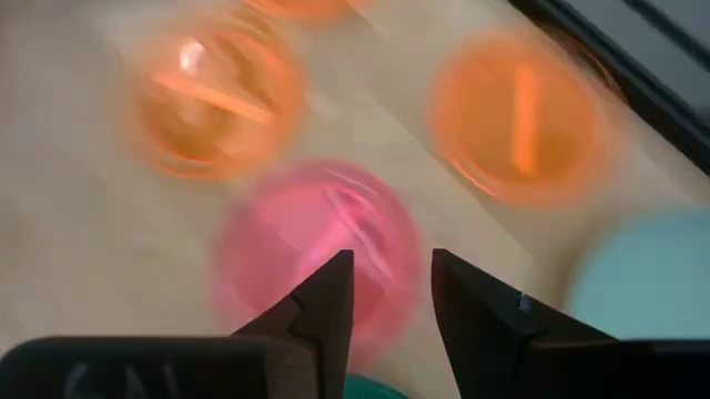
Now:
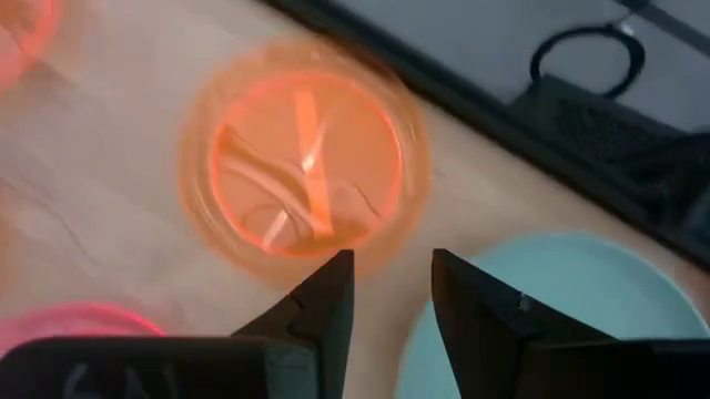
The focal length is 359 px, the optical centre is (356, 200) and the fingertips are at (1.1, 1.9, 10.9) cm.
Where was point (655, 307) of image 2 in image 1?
out of view
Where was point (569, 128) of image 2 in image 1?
out of view
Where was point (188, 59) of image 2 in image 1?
[446, 27]
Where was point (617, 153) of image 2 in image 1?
out of view
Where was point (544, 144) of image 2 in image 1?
out of view
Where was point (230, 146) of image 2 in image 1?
[466, 91]
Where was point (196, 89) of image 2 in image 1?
[448, 48]
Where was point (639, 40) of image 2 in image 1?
out of view
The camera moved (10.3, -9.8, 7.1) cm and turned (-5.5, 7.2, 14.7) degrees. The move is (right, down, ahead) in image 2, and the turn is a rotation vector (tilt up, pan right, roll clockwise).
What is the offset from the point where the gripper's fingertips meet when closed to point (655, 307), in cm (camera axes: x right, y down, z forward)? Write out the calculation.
Match in image 1: out of view, so can't triangulate
Depth ≈ 20.0 cm
Right of the camera ≈ 16.9 cm
Down from the camera ≈ 6.1 cm
From the fingertips = (right, down, depth) - fingertips = (16.9, 6.1, 20.0) - (1.1, 1.9, 10.9) = (15.8, 4.2, 9.1) cm
Between the fingers? no
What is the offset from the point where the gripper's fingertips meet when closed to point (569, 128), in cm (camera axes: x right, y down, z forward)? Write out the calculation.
Match in image 1: out of view, so can't triangulate
Depth ≈ 22.4 cm
Right of the camera ≈ 13.4 cm
Down from the camera ≈ -4.6 cm
From the fingertips = (right, down, depth) - fingertips = (13.4, -4.6, 22.4) - (1.1, 1.9, 10.9) = (12.3, -6.5, 11.5) cm
Between the fingers? no
